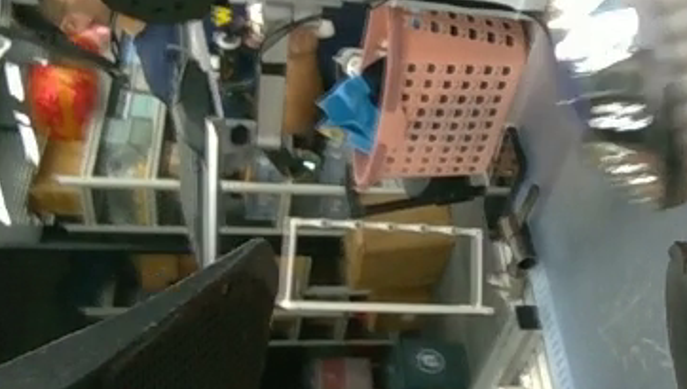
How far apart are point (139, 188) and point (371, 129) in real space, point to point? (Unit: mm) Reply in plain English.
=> Point (139, 188) and point (371, 129) sit about 3514 millimetres from each other.
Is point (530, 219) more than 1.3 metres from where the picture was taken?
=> No
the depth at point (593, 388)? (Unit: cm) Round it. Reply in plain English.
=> The distance between the lens and point (593, 388) is 74 centimetres.
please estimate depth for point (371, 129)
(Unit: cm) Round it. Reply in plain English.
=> The depth of point (371, 129) is 112 centimetres.
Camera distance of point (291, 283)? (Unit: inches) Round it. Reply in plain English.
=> The camera sees point (291, 283) at a depth of 184 inches.
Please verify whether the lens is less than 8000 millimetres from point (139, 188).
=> Yes
